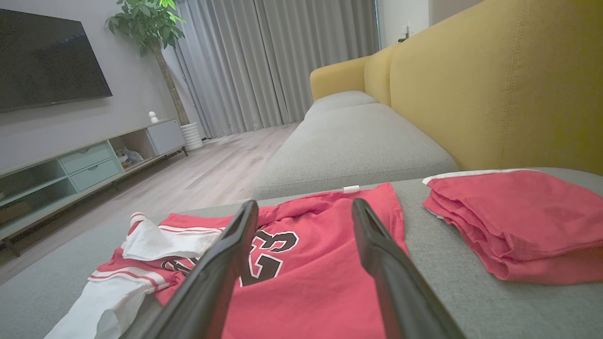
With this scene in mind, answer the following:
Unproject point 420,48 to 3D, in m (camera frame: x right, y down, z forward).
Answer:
(0.451, -0.536, 0.868)

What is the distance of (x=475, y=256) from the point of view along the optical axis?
0.763ft

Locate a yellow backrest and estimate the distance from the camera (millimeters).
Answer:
[494,94], 476 millimeters

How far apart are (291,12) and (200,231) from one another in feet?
11.841

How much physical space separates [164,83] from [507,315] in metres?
3.939

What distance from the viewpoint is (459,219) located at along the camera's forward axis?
24.9 centimetres

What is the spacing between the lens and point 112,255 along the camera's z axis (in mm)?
387

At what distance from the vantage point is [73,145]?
6.614 feet

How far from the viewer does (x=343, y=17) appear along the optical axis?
9.827 feet

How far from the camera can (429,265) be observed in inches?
9.17

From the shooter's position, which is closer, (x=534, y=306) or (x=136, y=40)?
(x=534, y=306)

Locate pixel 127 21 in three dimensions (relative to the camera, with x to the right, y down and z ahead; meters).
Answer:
(-1.985, -1.909, 2.530)

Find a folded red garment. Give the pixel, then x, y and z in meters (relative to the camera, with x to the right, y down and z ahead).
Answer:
(513, 221), at (0.204, 0.031, 0.218)

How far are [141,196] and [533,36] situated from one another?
234.4 cm

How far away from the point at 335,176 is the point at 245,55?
11.325 ft

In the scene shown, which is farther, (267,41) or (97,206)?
(267,41)

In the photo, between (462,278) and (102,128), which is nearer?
(462,278)

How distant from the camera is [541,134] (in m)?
0.445

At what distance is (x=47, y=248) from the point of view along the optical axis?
1.368m
